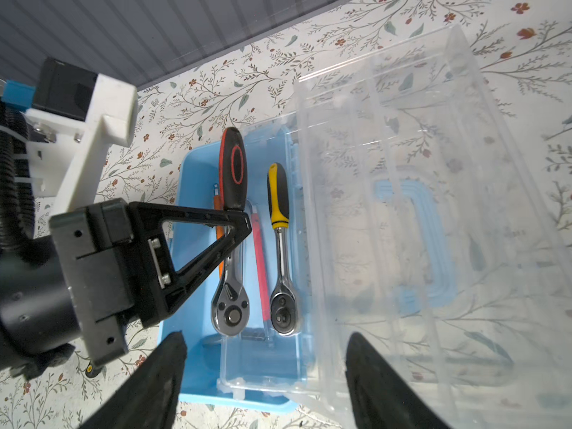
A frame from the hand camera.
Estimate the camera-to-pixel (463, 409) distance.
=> Looks like 215 millimetres.
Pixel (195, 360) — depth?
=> Maybe 276 millimetres.
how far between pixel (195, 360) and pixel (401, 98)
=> It comes to 398 millimetres.
